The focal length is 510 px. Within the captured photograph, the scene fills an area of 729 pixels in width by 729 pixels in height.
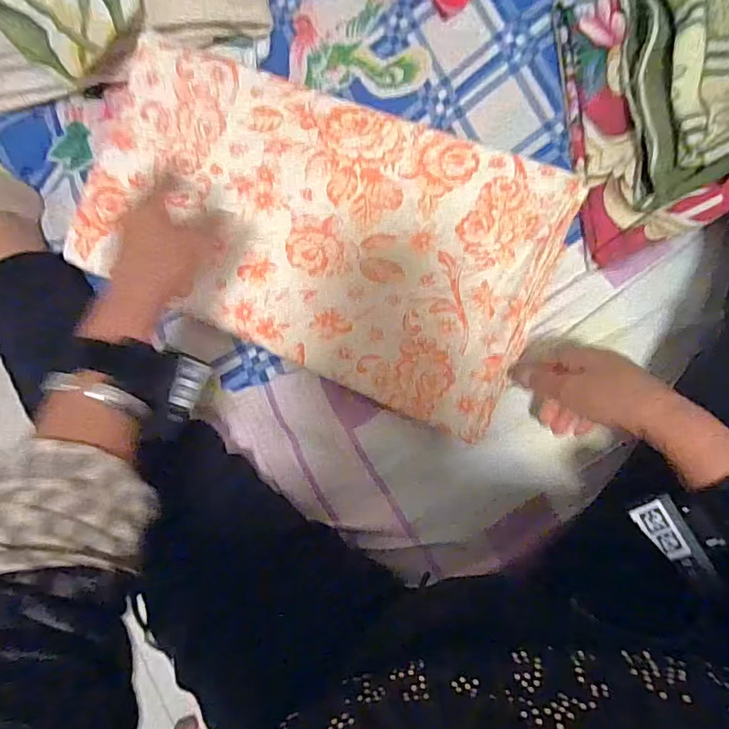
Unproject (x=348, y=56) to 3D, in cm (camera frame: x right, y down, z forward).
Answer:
(-1.8, -35.2, 59.6)

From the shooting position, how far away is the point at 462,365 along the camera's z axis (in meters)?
0.484

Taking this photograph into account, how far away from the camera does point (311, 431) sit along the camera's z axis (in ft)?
1.748

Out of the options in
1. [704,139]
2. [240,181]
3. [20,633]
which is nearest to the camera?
[20,633]

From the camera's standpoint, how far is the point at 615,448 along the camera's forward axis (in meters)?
0.461

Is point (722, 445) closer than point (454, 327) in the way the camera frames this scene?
Yes

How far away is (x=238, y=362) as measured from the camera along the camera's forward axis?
0.567m

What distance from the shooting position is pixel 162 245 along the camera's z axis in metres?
0.381

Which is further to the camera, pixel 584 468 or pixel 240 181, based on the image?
pixel 240 181

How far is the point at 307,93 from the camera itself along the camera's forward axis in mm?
573

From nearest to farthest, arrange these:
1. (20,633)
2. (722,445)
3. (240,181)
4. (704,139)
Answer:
(20,633) → (722,445) → (704,139) → (240,181)

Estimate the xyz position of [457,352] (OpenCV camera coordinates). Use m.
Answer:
(0.090, -0.011, 0.490)

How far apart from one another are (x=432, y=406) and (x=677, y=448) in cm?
21.1

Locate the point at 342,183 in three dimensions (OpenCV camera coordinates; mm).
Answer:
(-23, -192, 552)

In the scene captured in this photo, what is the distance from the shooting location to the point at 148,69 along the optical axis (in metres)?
0.578

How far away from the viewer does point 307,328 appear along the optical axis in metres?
0.535

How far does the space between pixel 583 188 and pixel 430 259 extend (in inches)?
6.45

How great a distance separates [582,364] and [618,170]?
0.230 m

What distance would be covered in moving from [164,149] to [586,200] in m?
0.459

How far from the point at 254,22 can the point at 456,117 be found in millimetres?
259

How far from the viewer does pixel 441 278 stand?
512mm

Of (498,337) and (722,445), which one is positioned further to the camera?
(498,337)

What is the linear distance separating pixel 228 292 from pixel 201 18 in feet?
1.028
